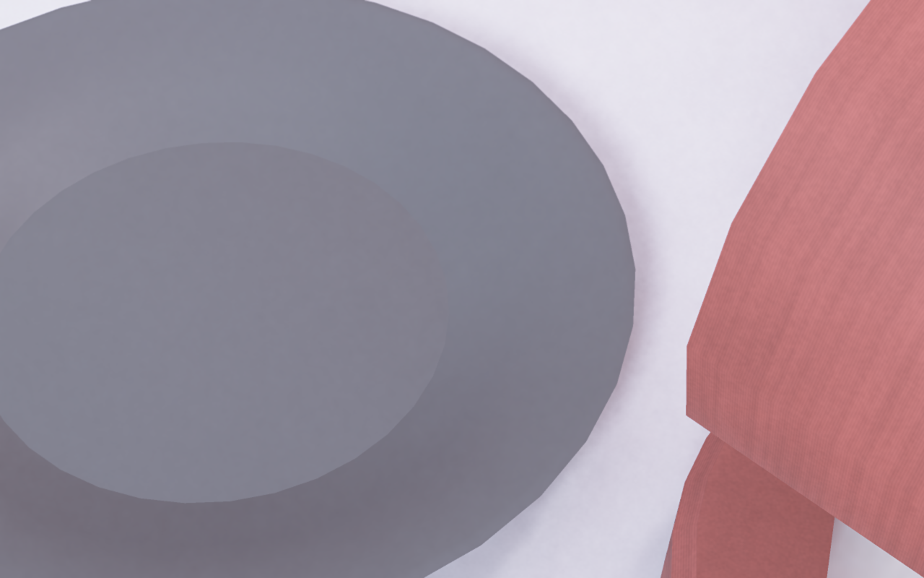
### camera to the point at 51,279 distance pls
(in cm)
approx. 36.4 centimetres

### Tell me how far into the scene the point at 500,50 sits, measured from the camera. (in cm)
approx. 42.9 centimetres

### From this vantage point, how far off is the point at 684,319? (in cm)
approx. 36.9 centimetres

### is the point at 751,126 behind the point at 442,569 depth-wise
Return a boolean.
true

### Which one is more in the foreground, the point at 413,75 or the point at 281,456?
the point at 281,456

